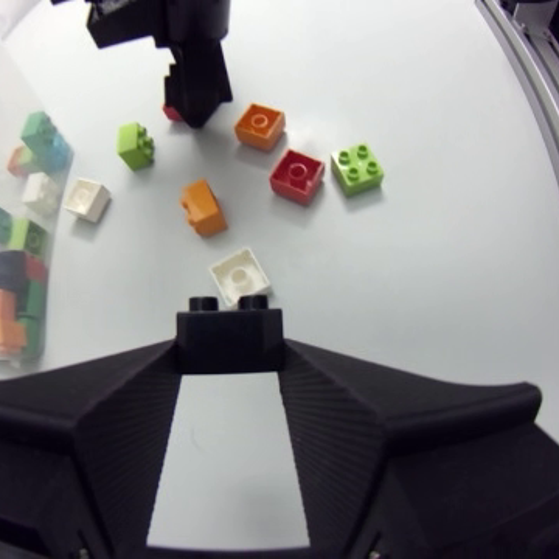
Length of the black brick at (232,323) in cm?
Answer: 3.2
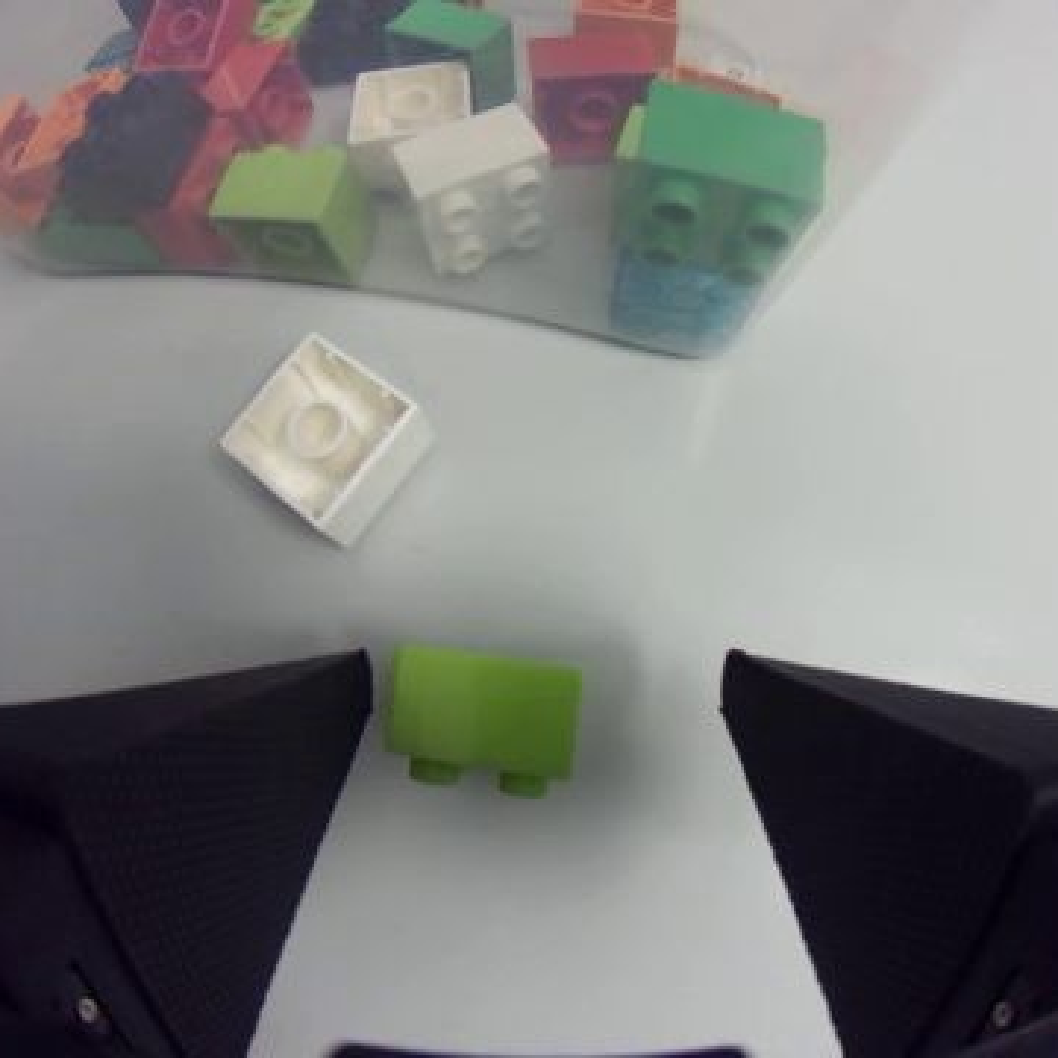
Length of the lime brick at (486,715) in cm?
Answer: 3.1
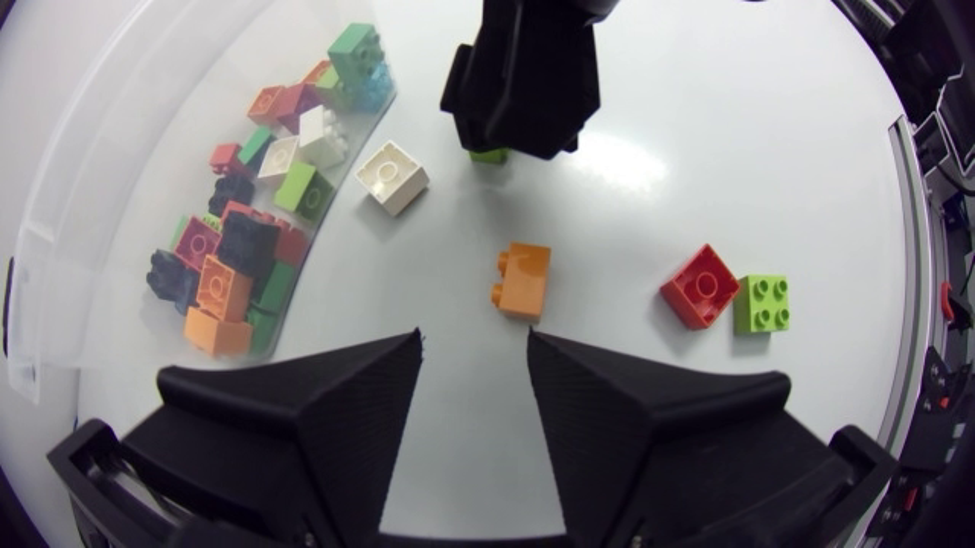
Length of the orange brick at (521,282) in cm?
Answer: 3.5
